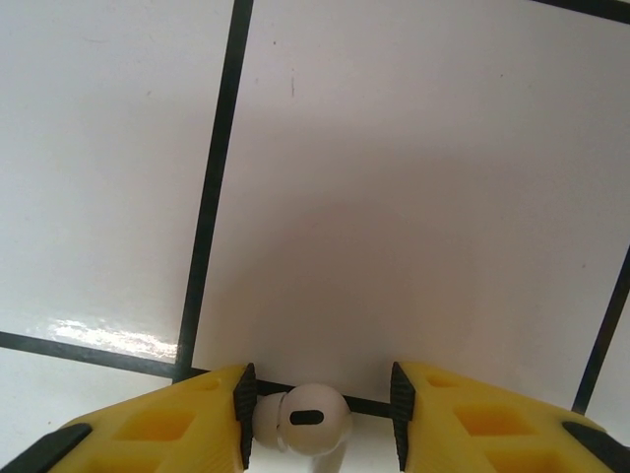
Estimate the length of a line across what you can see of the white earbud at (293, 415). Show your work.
True size ≈ 2.1 cm
Endpoints: (262, 400), (344, 441)
Apparent size = √((344 − 262)² + (441 − 400)²) = 92 px
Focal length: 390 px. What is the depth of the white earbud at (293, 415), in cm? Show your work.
Distance = focal length × true size / apparent size = 390 × 2.1 / 92 = 8.9 cm
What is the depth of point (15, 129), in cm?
8.3
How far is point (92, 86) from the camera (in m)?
0.08
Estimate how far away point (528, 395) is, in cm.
9.7
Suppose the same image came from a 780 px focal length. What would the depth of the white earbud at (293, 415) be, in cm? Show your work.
Distance = focal length × true size / apparent size = 780 × 2.1 / 92 = 17.8 cm
